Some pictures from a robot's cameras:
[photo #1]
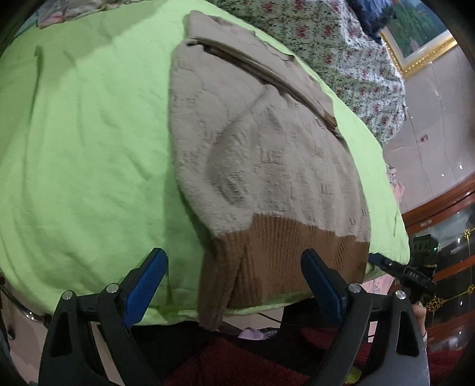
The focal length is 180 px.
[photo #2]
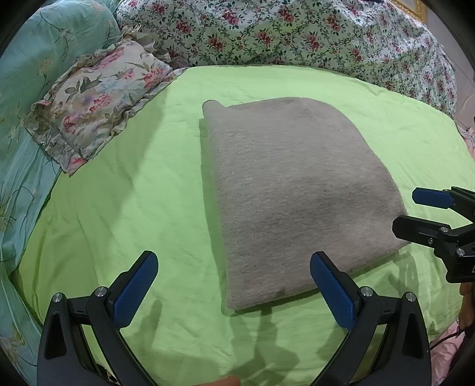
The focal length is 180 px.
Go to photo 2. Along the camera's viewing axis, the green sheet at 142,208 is 23.8 centimeters out.
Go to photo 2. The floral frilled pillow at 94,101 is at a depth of 28.5 centimeters.
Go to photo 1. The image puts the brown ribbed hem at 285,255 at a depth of 16.4 centimeters.
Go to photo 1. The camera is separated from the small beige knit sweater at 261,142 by 18.3 centimeters.
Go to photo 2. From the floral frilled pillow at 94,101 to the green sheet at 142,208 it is 30.8 centimeters.
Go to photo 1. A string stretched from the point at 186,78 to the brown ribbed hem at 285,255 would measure 22.7 centimeters.
